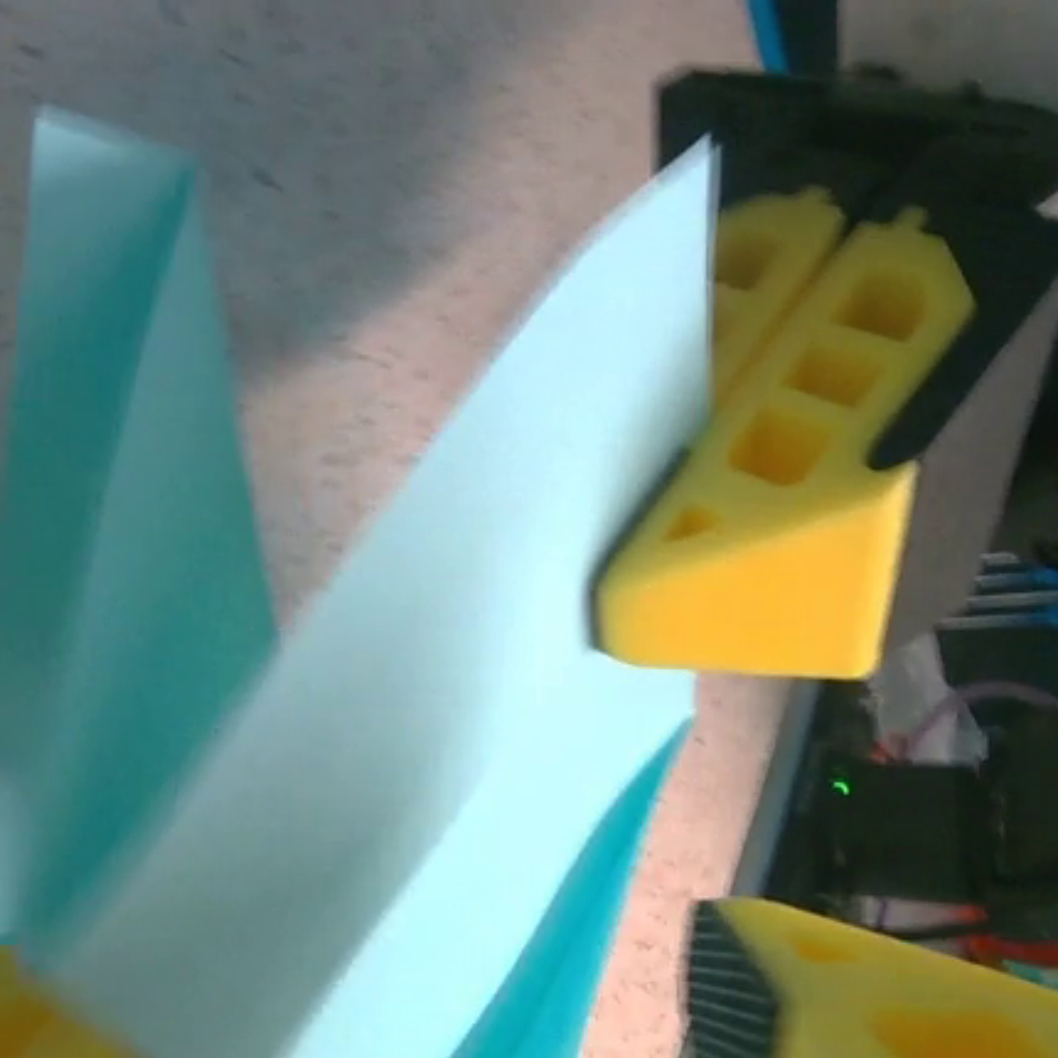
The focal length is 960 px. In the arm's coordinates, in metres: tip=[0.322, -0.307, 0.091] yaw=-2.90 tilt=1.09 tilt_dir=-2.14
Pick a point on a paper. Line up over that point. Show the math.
Paper: at (348, 874)
Going straight down, the gripper lands at: (394, 931)
Offset right in the image ≈ -0.011 m
Offset up in the image ≈ 0.007 m
Image right, in the arm's axes = (cos(yaw), sin(yaw)) = (cos(-2.90), sin(-2.90)) = (-0.971, -0.239)
Image up, in the arm's axes = (-sin(yaw), cos(yaw)) = (0.239, -0.971)
Move = offset right * image right + offset up * image up = -0.011 * (-0.971, -0.239) + 0.007 * (0.239, -0.971) = (0.012, -0.004) m
Goal = tip + move = (0.322, -0.307) + (0.012, -0.004) = (0.334, -0.311) m
Distance to move = sqrt(0.012^2 + (-0.004)^2) = 0.013 m
Lined up already (within 0.02 m)? 0.013 < 0.02, so yes
